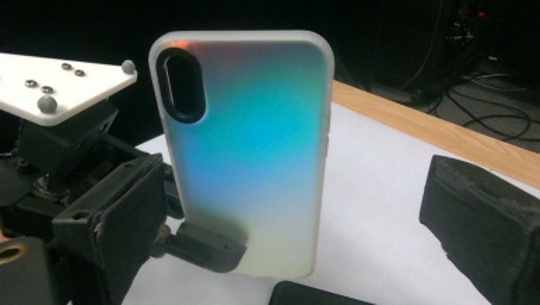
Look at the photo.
**Question:** the point at (98, 144) vs the point at (227, 80), which is further away
[A] the point at (98, 144)
[B] the point at (227, 80)
**Answer:** A

**Question:** At what distance from the camera does the point at (423, 35) appear?
[A] 246.5 centimeters
[B] 441.5 centimeters
[C] 137.6 centimeters
[D] 76.8 centimeters
**Answer:** C

**Question:** closer one? the point at (416, 276) / the point at (290, 224)
[A] the point at (416, 276)
[B] the point at (290, 224)
**Answer:** B

**Question:** Say the depth of the point at (210, 281).
[A] 29.8 centimeters
[B] 60.7 centimeters
[C] 14.6 centimeters
**Answer:** A

**Question:** Give an estimate of the distance between the point at (416, 276) and the point at (343, 286).
[A] 14.2 centimeters
[B] 62.8 centimeters
[C] 29.8 centimeters
[D] 6.7 centimeters
**Answer:** D

